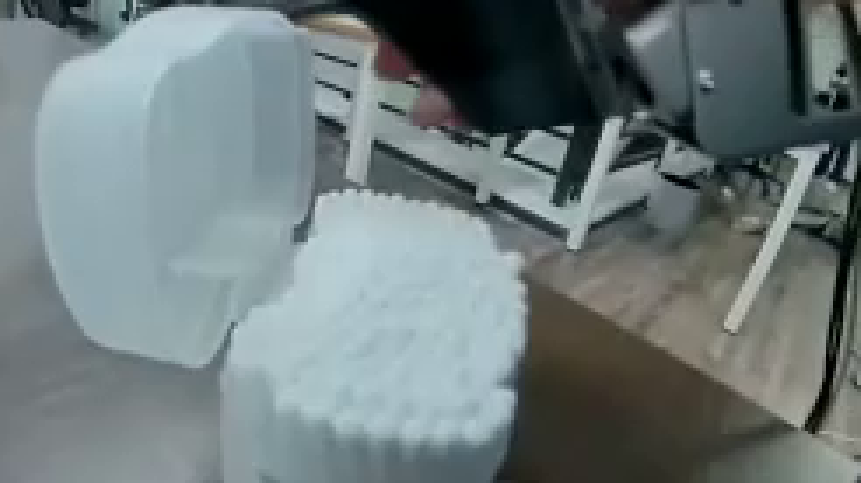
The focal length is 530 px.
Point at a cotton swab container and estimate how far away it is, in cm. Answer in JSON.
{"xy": [358, 456], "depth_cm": 7.1}
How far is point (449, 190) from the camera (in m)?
2.60
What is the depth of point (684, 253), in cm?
244.6
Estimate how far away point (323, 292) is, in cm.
9.1
